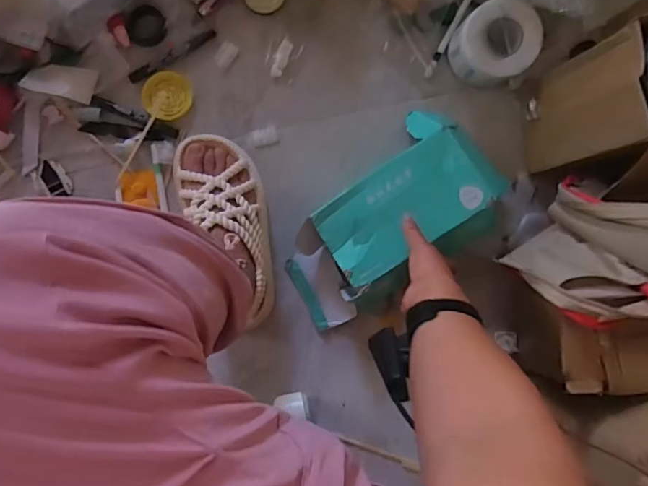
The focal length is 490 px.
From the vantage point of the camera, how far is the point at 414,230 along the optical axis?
0.57 m

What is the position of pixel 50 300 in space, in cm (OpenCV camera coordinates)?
(-11.3, 2.4, 19.4)

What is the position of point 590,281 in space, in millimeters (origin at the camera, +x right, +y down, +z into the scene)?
(264, 37, 508)

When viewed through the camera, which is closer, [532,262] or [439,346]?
[439,346]

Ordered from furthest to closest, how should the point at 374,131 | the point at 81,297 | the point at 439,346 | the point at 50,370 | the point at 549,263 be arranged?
1. the point at 374,131
2. the point at 549,263
3. the point at 439,346
4. the point at 81,297
5. the point at 50,370

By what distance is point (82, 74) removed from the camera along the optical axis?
2.001 feet

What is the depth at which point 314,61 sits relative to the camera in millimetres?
656

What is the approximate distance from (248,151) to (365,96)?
176 mm

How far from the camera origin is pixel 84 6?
573 mm

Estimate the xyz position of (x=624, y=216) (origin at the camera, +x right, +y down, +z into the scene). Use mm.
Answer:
(302, -28, 515)

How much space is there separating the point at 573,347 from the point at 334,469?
306mm

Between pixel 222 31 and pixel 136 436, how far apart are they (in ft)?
1.87

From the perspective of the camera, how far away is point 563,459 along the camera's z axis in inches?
10.63

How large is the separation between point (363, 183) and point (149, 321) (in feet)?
1.42

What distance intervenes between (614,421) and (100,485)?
19.88 inches

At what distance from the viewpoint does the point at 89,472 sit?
0.675ft

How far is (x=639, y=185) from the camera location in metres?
0.62

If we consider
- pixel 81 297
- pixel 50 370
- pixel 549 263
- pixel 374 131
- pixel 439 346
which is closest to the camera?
pixel 50 370

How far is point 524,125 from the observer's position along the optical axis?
0.67 meters

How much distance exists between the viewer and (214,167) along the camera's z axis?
0.61m

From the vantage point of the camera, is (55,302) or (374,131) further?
(374,131)

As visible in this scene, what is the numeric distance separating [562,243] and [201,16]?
1.767 ft
